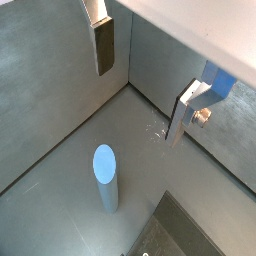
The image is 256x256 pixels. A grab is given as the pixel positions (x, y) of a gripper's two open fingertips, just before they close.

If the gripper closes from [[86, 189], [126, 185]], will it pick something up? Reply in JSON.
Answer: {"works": true}

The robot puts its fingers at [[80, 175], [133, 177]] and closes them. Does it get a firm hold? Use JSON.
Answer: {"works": true}

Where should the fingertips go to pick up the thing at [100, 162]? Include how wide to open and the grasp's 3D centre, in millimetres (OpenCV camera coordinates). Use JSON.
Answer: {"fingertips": [[89, 178], [124, 175]], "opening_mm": 50, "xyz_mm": [-26, 51, 223]}

